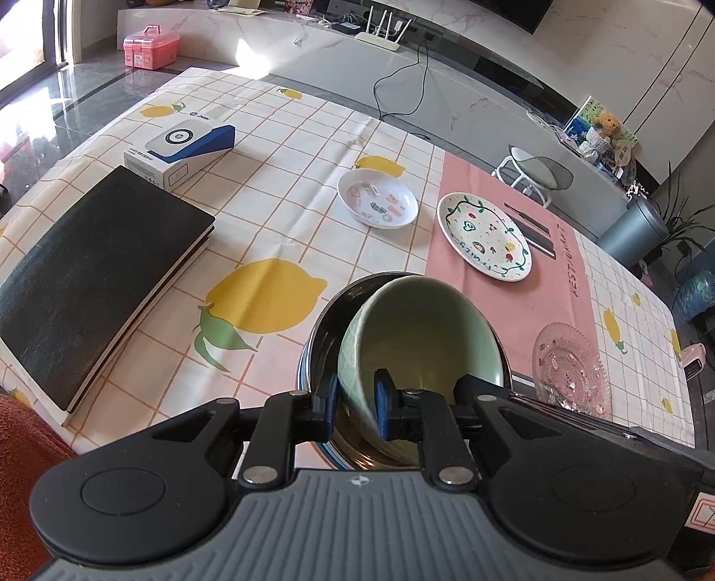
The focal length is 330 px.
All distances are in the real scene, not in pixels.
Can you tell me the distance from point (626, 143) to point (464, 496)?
1.946 metres

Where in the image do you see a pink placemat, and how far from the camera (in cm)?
[498, 307], 34.2 cm

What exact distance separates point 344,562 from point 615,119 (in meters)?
1.892

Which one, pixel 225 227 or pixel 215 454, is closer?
pixel 215 454

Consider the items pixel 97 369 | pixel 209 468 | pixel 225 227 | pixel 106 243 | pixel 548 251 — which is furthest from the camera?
pixel 548 251

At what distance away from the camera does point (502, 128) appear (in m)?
1.236

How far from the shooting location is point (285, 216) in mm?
316

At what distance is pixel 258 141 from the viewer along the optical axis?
1.214ft

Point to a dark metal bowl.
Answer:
[326,331]

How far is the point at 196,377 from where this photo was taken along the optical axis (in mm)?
213

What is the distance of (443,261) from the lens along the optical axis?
35.2 centimetres

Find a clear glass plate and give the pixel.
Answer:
(572, 369)

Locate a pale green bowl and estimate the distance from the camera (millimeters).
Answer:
[420, 331], 177 millimeters

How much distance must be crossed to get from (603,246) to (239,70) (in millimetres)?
1994

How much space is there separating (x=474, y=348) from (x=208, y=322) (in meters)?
0.190

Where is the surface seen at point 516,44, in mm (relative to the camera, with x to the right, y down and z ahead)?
(727, -1171, 1067)

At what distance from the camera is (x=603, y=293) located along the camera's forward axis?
44.8 centimetres

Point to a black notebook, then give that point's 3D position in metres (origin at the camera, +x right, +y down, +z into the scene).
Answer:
[94, 277], at (-0.200, -0.016, 0.195)

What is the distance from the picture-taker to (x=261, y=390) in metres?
0.225

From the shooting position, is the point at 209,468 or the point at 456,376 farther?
the point at 456,376

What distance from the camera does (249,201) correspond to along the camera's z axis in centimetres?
31.3

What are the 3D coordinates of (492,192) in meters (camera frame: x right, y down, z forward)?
(0.207, -0.165, 0.472)
